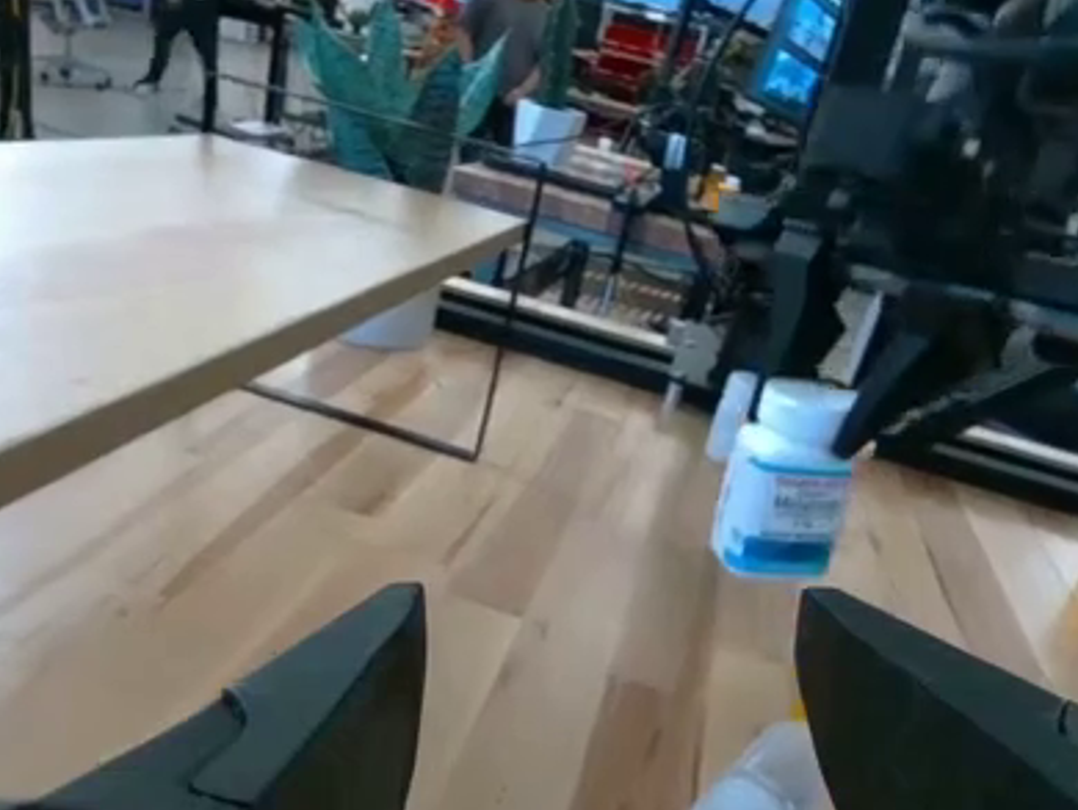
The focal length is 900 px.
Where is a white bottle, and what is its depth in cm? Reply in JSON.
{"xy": [783, 493], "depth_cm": 36.9}
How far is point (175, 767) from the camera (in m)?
0.06
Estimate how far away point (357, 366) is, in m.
0.65
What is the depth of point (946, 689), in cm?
7.7
